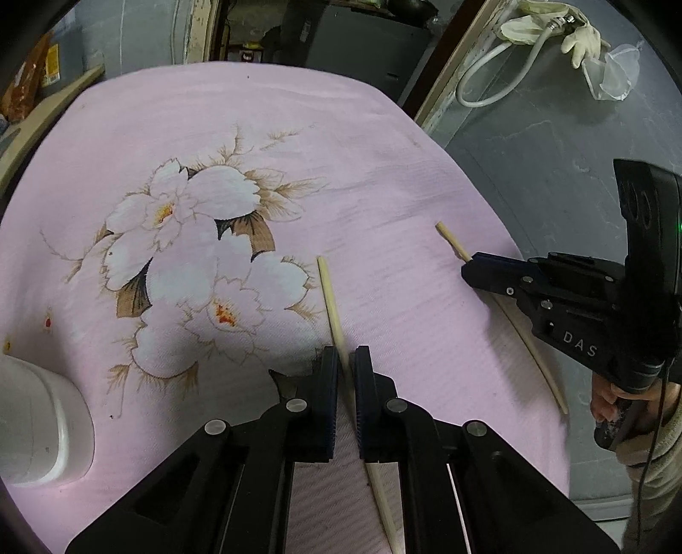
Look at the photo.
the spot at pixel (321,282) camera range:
5.4 inches
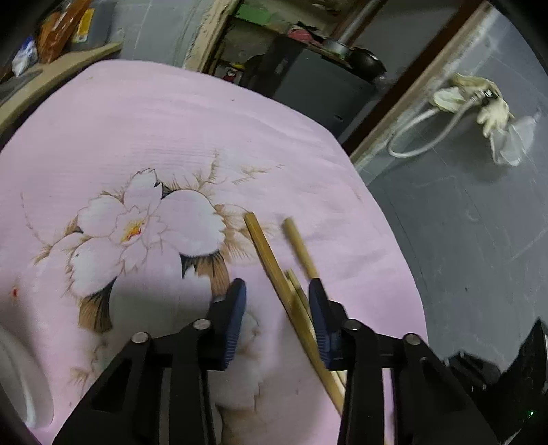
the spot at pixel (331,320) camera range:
3.3 inches
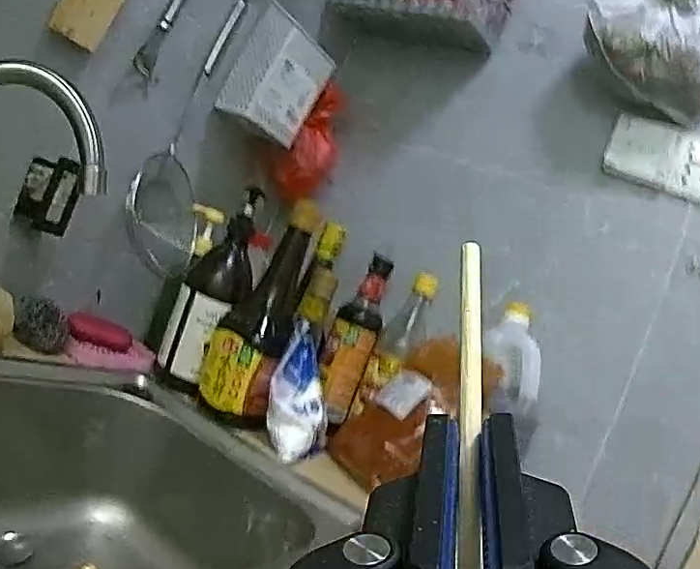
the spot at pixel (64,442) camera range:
22.0 inches
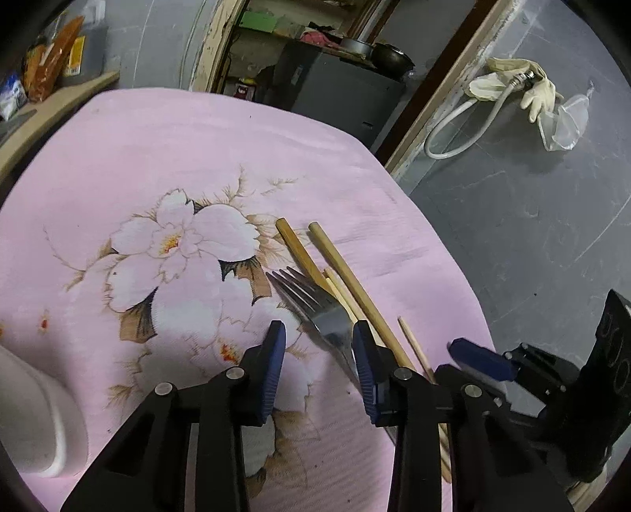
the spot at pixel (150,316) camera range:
3.9 inches
